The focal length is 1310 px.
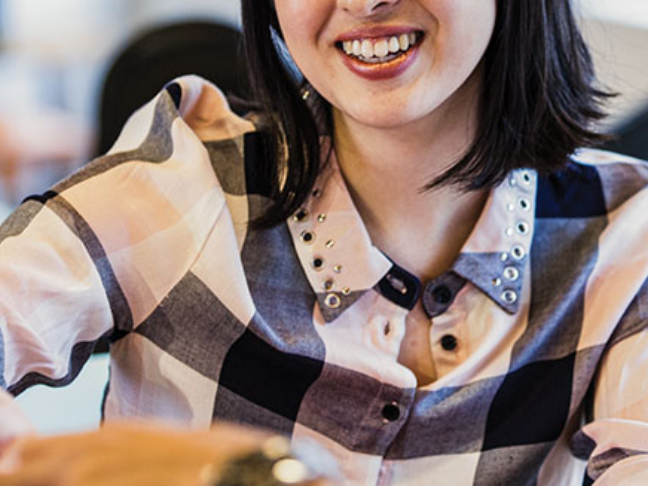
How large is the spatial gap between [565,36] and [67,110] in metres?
4.24

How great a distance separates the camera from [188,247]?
113 centimetres

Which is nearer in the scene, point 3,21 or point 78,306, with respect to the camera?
point 78,306

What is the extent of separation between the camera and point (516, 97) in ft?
3.87

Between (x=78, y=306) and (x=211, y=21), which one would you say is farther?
(x=211, y=21)

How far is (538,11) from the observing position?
3.80 feet

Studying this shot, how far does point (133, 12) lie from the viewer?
5906 millimetres

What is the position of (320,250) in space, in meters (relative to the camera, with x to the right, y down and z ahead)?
(0.00, 0.01, 1.14)

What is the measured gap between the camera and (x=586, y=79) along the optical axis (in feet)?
4.07

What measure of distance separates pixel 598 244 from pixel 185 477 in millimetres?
629

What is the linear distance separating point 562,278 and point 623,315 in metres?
0.06

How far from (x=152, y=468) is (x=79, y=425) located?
89cm

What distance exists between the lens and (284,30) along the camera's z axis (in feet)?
3.65

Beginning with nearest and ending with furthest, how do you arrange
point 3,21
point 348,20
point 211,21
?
1. point 348,20
2. point 211,21
3. point 3,21

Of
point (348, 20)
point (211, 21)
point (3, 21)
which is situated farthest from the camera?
point (3, 21)

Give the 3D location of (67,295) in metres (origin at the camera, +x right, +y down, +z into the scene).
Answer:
(-0.21, 0.04, 1.07)

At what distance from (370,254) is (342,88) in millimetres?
147

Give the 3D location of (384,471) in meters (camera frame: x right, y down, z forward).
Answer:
(0.05, 0.20, 1.13)

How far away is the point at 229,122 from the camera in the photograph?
3.99 feet

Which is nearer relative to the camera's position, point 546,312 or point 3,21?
point 546,312

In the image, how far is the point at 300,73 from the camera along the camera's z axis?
1211 mm

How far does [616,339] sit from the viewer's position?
3.82 feet

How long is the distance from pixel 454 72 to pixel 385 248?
0.56 feet
